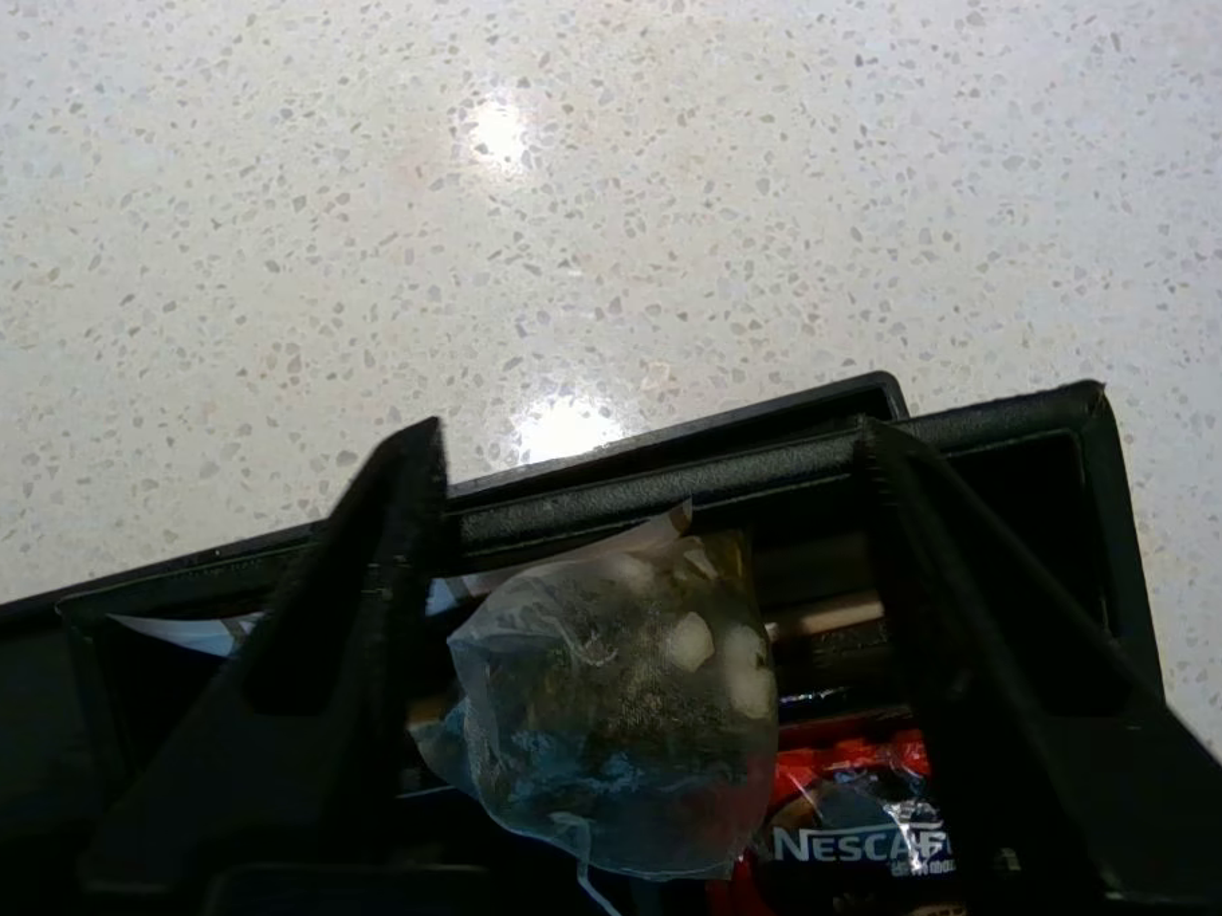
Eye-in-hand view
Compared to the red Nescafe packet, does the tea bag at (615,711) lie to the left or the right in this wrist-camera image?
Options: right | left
left
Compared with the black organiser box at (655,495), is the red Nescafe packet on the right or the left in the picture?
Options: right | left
right
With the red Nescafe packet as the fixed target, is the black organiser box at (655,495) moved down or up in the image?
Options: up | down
down
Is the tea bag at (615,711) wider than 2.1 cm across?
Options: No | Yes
Yes
